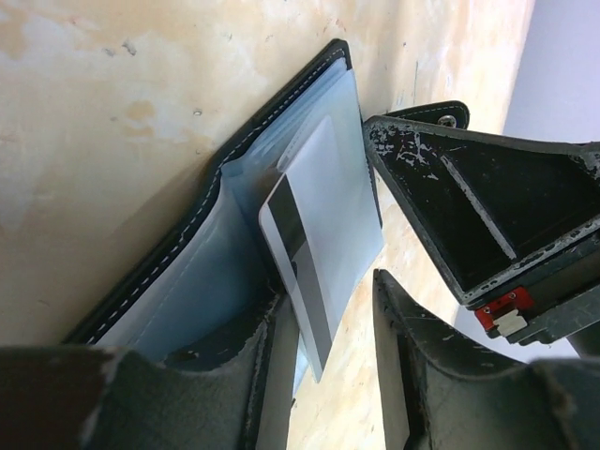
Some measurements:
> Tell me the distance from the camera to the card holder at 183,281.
10.9 centimeters
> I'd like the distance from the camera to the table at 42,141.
7.9 centimeters
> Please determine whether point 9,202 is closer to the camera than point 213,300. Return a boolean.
true
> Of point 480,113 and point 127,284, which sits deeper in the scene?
point 480,113
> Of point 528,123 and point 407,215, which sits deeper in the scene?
point 528,123
